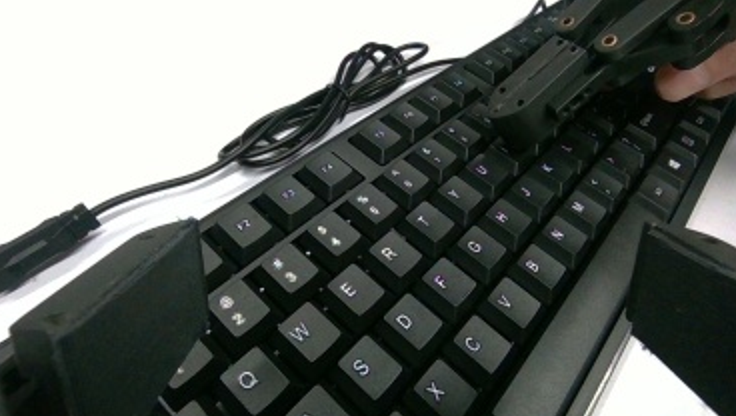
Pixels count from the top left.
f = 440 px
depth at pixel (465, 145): 18.0 centimeters
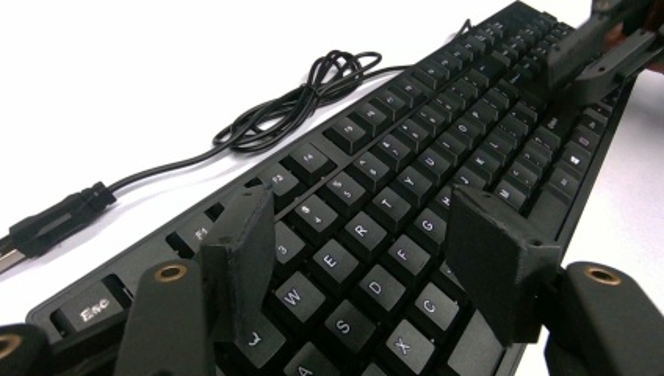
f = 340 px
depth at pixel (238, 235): 7.1 centimeters
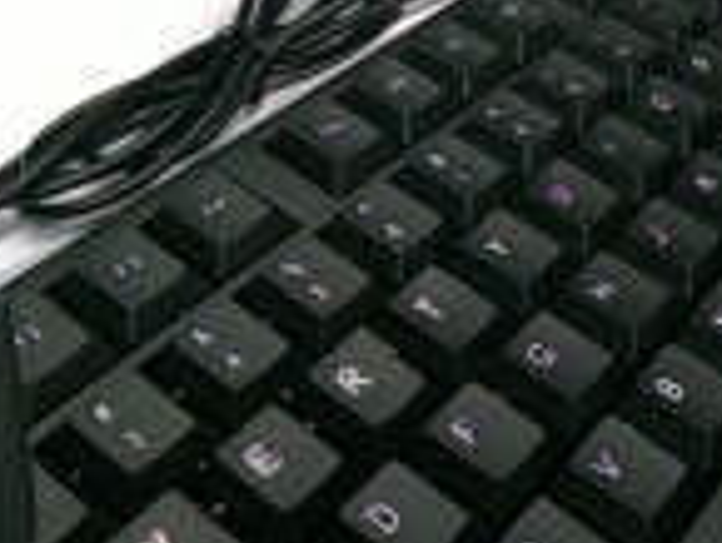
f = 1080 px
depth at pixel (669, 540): 15.4 centimeters
